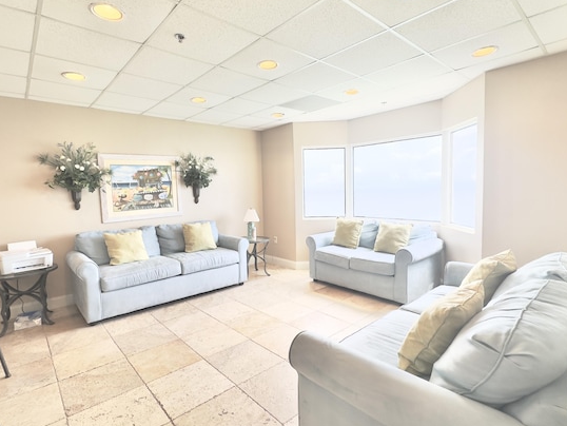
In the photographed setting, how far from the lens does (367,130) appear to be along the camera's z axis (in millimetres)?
4892

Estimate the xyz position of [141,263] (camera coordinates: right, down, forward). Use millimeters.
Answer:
(-1762, 620, 3564)

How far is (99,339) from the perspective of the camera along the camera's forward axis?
9.29 ft

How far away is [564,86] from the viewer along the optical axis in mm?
2656

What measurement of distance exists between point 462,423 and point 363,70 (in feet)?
9.03

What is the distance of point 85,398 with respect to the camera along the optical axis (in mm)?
2022

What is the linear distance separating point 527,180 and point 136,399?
3796 millimetres

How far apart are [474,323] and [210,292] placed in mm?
3395

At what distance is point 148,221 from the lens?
4.31 metres

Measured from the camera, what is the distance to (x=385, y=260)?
3700 mm

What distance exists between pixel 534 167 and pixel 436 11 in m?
1.86

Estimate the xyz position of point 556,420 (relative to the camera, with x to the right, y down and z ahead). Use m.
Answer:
(0.77, 0.59, 0.88)

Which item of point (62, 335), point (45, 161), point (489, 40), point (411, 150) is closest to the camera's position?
point (489, 40)

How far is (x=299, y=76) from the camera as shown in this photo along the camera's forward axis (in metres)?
2.91

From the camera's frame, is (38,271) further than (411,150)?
No

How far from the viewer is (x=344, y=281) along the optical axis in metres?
4.09

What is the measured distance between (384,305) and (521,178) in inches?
75.9

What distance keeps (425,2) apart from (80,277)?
3.75 metres

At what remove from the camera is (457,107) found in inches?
145

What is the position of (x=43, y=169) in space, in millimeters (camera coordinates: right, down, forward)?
(-2930, -533, 3437)

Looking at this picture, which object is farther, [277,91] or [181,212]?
[181,212]

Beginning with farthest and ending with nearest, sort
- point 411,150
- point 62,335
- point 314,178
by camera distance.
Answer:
point 314,178
point 411,150
point 62,335

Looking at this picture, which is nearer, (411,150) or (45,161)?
(45,161)
